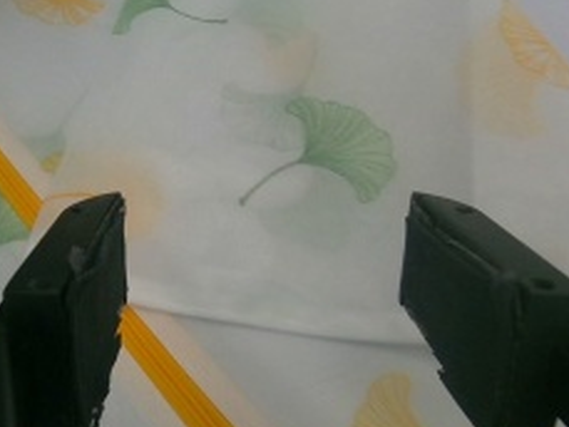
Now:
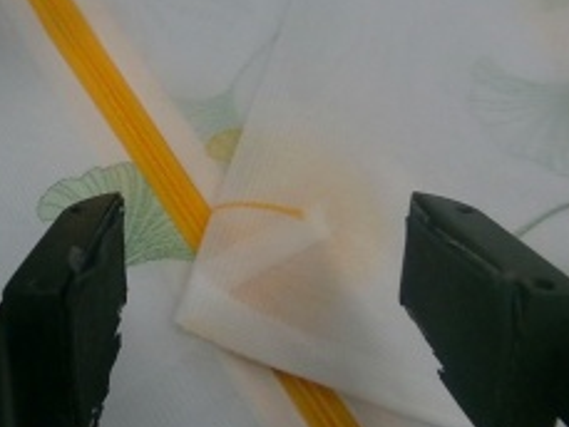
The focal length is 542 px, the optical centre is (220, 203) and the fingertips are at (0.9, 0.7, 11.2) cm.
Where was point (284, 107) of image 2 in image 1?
[95, 132]
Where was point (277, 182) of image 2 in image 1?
[89, 179]
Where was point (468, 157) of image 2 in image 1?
[220, 147]
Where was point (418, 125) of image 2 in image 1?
[186, 131]
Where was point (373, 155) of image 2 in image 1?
[156, 153]
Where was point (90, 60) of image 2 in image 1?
out of view
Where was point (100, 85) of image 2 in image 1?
out of view
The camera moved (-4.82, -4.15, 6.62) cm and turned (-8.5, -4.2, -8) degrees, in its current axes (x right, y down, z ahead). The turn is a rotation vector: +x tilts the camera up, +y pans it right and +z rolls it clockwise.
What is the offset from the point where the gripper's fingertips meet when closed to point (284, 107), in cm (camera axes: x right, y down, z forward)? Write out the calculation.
Same point in image 1: (95, 132)
Lens distortion: small
Corrected for the turn = (95, 132) rotated by (8.5, 4.2, 8) degrees = (150, 35)
Parallax in x = 150 - 284 = -134 px
Pixels from centre = 150 - 220 = -70 px
Depth = (focal length * move right - pixels from centre * move ahead) / parallax = (542 * (-4.82) - (-70) * 6.62) / (-134) = (-2612.44 - (-463.4)) / (-134) = -2149.04 / (-134) = 16.0 cm
Right of the camera = (x - centre x) * depth / focal length = (284 - 220) * 16.0 / 542 = 1.9 cm
Down from the camera = (y - centre y) * depth / focal length = (107 - 203) * 16.0 / 542 = -2.8 cm
Offset = (right, down, depth) - fingertips = (1.9, -2.8, 16.0) - (0.9, 0.7, 11.2) = (1.0, -3.5, 4.8) cm
Between the fingers? no
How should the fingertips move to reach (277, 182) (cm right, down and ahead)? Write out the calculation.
Same point in image 1: (89, 179)
Lens distortion: small
Corrected for the turn = (89, 179) rotated by (8.5, 4.2, 8) degrees = (138, 83)
Parallax in x = 138 - 277 = -139 px
Pixels from centre = 138 - 220 = -82 px
Depth = (focal length * move right - pixels from centre * move ahead) / parallax = (542 * (-4.82) - (-82) * 6.62) / (-139) = (-2612.44 - (-542.84)) / (-139) = -2069.6 / (-139) = 14.9 cm
Right of the camera = (x - centre x) * depth / focal length = (277 - 220) * 14.9 / 542 = 1.6 cm
Down from the camera = (y - centre y) * depth / focal length = (182 - 203) * 14.9 / 542 = -0.6 cm
Offset = (right, down, depth) - fingertips = (1.6, -0.6, 14.9) - (0.9, 0.7, 11.2) = (0.7, -1.3, 3.7) cm
Between the fingers? no
